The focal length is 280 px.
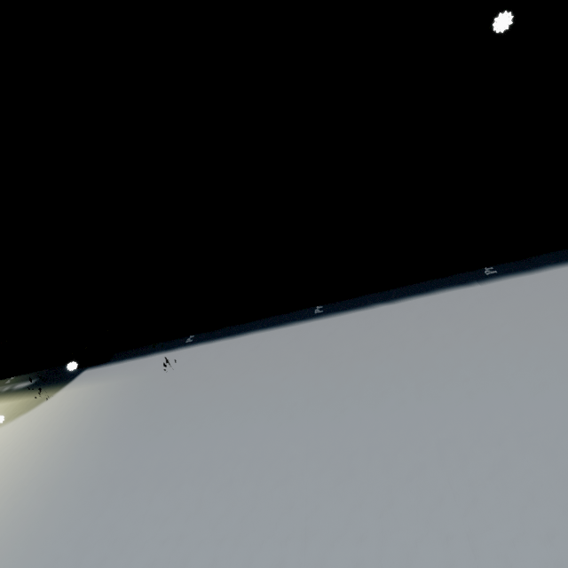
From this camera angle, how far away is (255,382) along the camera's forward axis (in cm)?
401

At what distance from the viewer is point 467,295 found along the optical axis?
389cm

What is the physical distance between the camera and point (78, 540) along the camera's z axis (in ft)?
10.2

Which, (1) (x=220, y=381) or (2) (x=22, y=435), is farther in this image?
(2) (x=22, y=435)

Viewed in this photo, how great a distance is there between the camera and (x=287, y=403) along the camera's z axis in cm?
355

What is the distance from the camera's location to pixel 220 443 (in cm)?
342

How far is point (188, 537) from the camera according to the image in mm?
2744

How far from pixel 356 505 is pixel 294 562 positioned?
663 millimetres

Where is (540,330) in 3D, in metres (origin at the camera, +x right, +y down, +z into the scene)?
(2.84, 0.52, 3.14)

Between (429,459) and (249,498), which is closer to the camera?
(429,459)

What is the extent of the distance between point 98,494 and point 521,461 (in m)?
4.50

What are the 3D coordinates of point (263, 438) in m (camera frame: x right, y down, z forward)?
(-0.24, 1.79, 3.28)

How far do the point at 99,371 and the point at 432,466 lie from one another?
594 centimetres

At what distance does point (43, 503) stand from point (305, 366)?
3.79 meters

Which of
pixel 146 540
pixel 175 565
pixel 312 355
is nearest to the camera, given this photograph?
pixel 175 565

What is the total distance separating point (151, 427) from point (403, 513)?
3.32 meters

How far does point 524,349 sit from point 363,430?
1.94 m

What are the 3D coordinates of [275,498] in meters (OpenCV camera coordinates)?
(-0.08, 2.07, 2.74)

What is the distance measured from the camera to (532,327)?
3.21 meters

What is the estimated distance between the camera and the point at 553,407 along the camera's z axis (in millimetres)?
2527

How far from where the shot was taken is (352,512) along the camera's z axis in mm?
2439

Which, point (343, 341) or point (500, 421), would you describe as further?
point (343, 341)

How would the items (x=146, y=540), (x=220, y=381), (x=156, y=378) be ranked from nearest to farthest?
(x=146, y=540), (x=220, y=381), (x=156, y=378)
